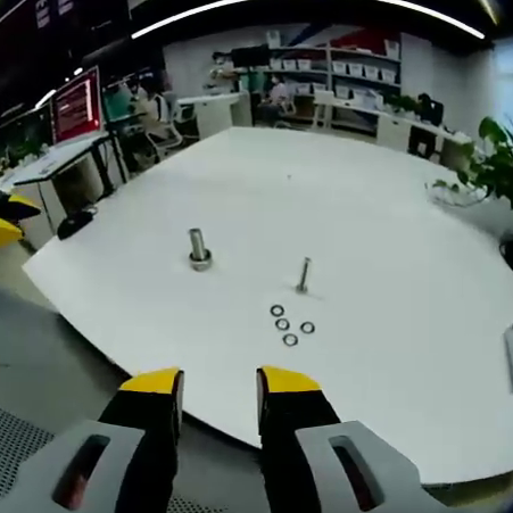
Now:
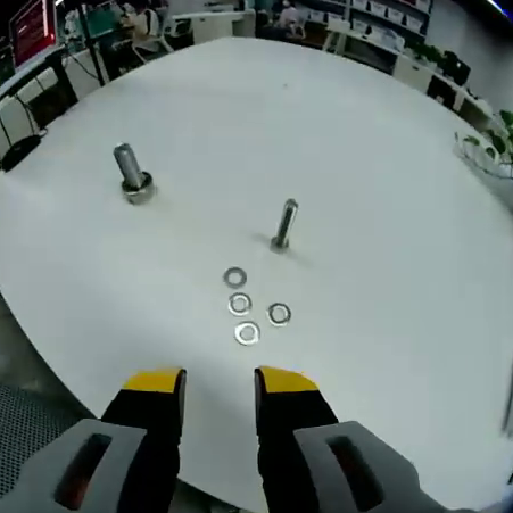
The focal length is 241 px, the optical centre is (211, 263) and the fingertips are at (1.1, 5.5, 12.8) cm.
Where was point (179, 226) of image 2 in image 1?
[234, 284]
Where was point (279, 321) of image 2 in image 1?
[309, 332]
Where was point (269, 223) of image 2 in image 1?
[293, 276]
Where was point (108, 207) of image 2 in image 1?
[177, 273]
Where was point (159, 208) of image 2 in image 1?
[218, 273]
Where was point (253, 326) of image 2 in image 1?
[293, 336]
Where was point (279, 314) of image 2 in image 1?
[308, 328]
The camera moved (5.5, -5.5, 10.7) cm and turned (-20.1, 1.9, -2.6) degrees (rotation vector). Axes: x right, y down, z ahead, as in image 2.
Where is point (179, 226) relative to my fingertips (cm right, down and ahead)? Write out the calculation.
Match in image 1: (234, 284)
Lens distortion: small
Corrected for the turn = (234, 284) rotated by (20.1, -1.9, 2.6) degrees = (227, 199)
Disparity in x = 227 - 179 = 48 px
Pixels from centre = 227 - 211 = 16 px
Depth = (focal length · move right - pixels from centre · move ahead) / disparity = (241 · 5.5 - 16 · 10.7) / 48 = (1325.5 - 171.2) / 48 = 1154.3 / 48 = 24.0 cm
Right of the camera = (x - centre x) · depth / focal length = (179 - 211) · 24.0 / 241 = -3.2 cm
Down from the camera = (y - centre y) · depth / focal length = (226 - 263) · 24.0 / 241 = -3.7 cm
From the fingertips = (right, down, depth) - fingertips = (-3.2, -3.7, 24.0) - (1.1, 5.5, 12.8) = (-4.3, -9.2, 11.2) cm
Between the fingers? no
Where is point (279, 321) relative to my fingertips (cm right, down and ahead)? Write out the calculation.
Match in image 1: (309, 332)
Lens distortion: too large to triangulate
Depth by eye ≈ 18.3 cm
Right of the camera ≈ 5.4 cm
Down from the camera ≈ 4.6 cm
From the fingertips = (right, down, depth) - fingertips = (5.4, 4.6, 18.3) - (1.1, 5.5, 12.8) = (4.3, -0.9, 5.5) cm
Between the fingers? no
